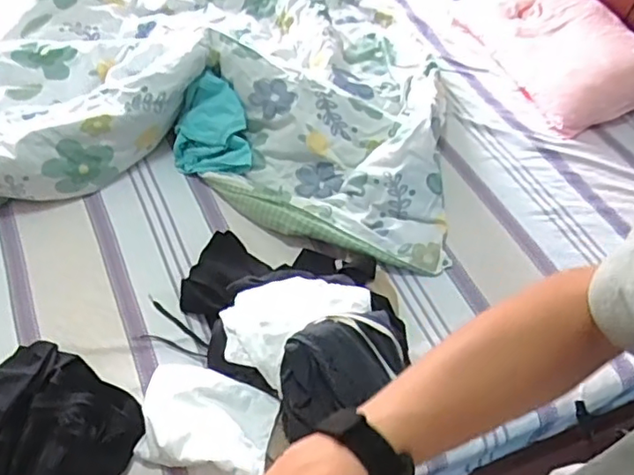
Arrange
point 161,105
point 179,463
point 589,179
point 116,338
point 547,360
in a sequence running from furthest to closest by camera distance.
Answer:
point 589,179 > point 161,105 > point 116,338 > point 179,463 > point 547,360

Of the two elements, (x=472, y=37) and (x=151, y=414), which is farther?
(x=472, y=37)

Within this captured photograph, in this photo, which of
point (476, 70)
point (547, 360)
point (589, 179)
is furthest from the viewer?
point (476, 70)

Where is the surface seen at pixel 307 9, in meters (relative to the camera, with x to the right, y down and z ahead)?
(-0.030, -0.670, 1.744)

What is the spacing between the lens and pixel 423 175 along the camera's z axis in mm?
1387

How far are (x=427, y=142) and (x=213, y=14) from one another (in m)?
0.894

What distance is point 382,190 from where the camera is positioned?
1366mm

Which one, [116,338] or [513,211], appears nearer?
[116,338]

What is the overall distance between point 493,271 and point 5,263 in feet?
3.584

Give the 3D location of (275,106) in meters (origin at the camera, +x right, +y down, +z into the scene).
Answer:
(-0.102, -0.320, 1.442)

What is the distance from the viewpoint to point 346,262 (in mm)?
1313

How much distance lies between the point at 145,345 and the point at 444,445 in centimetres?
90.4

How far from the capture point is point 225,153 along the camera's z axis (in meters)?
1.450

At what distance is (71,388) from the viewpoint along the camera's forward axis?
107.9 cm

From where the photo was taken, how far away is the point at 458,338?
0.395 meters

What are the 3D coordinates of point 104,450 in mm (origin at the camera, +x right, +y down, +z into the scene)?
(-373, 374, 1026)

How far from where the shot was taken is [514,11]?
6.096ft

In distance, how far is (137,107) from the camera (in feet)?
4.421

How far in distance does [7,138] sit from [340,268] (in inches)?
31.24

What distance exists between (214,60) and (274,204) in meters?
0.384

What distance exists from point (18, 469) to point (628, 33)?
185.8cm

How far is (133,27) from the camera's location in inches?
69.79

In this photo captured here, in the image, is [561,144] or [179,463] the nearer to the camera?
[179,463]
